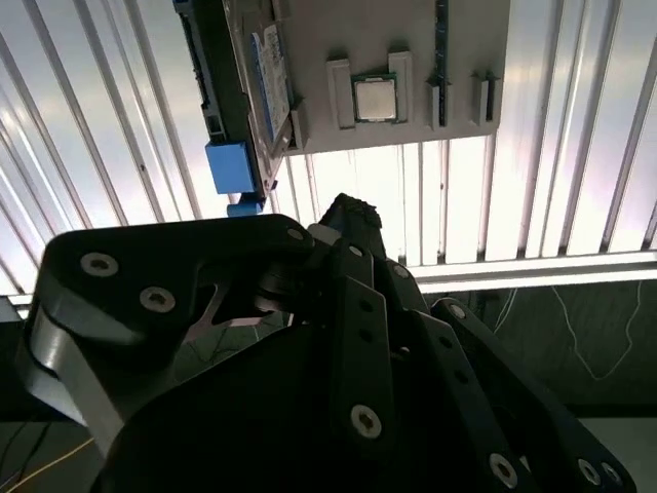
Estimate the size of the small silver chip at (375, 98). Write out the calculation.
Physical size ≈ 3.2 cm
Endpoints: (375, 78), (375, 120)
Size in pixels = 120 - 78 = 42 px
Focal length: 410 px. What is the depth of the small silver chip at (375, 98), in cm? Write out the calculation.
Depth = focal length * physical size / size in pixels = 410 * 3.2 / 42 = 31.2 cm
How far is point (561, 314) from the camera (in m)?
1.49
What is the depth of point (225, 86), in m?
0.19
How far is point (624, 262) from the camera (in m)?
0.41
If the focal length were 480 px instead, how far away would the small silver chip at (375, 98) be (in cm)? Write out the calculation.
Depth = focal length * physical size / size in pixels = 480 * 3.2 / 42 = 36.6 cm
